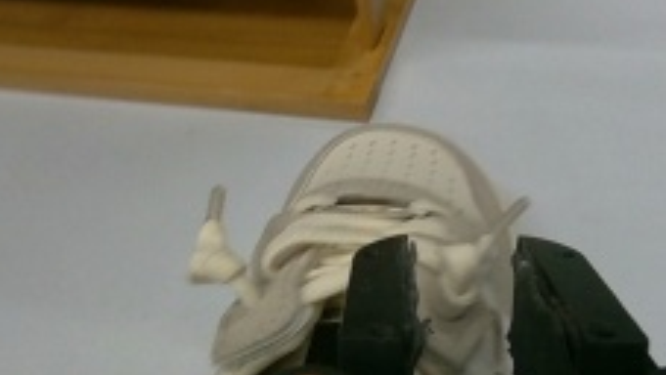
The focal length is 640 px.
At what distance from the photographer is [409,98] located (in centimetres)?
26.3

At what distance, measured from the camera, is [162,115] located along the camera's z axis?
27.7 centimetres

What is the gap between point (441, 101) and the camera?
0.259m

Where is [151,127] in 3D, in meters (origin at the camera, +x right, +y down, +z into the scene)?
(-0.073, -0.024, 0.273)

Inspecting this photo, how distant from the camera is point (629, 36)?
0.272m

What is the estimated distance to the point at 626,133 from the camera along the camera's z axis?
0.758ft

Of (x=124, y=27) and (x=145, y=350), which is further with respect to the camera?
(x=124, y=27)

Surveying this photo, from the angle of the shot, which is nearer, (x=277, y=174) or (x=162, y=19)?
(x=277, y=174)

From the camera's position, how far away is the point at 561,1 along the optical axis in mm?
298

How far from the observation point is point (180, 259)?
221 mm

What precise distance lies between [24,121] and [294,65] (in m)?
0.117

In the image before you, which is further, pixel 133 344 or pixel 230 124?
pixel 230 124

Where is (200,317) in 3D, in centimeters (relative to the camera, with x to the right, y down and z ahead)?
(-4.1, 4.1, 20.2)

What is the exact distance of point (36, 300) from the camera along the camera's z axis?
21.8cm

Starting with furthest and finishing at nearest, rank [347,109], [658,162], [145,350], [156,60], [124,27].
1. [124,27]
2. [156,60]
3. [347,109]
4. [658,162]
5. [145,350]

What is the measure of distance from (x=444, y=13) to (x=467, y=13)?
0.011 m

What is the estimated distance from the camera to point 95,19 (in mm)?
330

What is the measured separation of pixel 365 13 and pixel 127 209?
4.79 inches

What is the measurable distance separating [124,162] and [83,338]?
0.260 feet

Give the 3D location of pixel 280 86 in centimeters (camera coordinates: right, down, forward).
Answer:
(-2.0, -4.0, 26.5)

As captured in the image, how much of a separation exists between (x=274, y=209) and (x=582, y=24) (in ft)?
0.537

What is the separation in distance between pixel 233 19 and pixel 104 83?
2.63 inches

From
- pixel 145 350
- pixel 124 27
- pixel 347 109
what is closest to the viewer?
pixel 145 350
